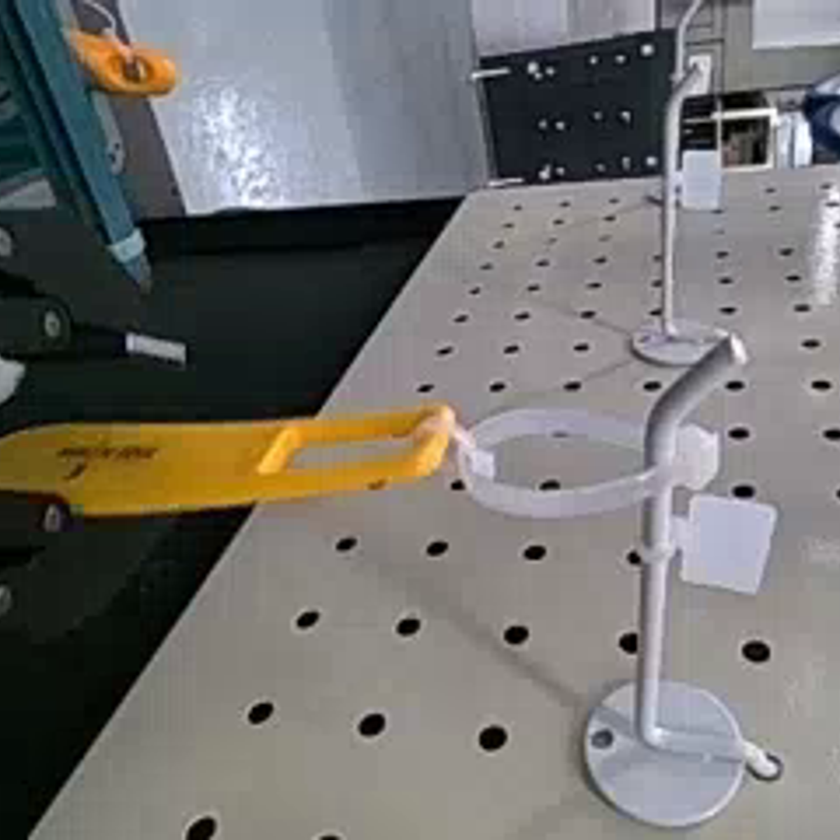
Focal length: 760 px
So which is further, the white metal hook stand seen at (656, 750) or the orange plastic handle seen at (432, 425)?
The white metal hook stand
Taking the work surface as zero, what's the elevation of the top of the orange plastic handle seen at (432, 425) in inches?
3.5 inches
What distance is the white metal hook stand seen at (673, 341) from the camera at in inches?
11.6 inches
